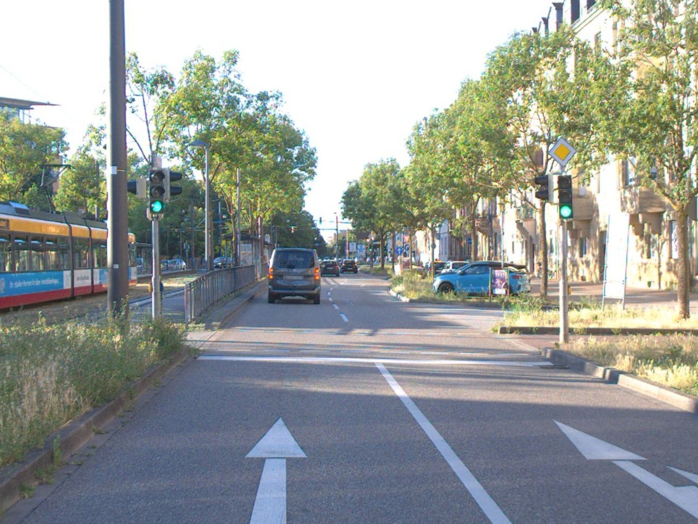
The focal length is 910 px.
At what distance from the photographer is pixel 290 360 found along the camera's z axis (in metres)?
14.2

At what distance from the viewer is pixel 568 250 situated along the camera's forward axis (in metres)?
60.4

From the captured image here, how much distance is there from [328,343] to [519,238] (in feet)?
187

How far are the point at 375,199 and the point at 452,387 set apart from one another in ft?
204

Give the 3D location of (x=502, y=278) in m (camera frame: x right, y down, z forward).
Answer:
(5.44, 0.55, 32.43)

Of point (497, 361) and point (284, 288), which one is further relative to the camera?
point (284, 288)

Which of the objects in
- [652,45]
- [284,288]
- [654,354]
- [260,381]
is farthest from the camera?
[284,288]

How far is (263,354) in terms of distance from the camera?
15.0 meters

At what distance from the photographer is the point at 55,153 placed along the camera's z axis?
45334 mm

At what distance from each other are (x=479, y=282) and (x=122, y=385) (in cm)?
3170

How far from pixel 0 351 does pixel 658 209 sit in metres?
39.8

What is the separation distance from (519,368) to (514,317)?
323 inches

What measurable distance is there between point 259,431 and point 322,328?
12312 mm

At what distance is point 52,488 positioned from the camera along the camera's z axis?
6.15 meters

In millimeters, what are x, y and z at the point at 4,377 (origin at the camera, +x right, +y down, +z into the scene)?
(-2733, 873, 7156)

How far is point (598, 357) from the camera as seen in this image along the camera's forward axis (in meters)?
13.8

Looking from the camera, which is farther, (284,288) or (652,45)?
(284,288)

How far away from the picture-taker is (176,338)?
13.1 metres

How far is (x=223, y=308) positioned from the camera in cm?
2542

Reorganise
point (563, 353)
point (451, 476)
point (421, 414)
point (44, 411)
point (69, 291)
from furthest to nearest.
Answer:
point (69, 291), point (563, 353), point (421, 414), point (44, 411), point (451, 476)

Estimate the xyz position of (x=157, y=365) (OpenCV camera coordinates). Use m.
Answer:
(-2.51, 1.29, 11.87)

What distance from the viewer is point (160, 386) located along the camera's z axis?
11011 millimetres

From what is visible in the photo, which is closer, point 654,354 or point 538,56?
point 654,354
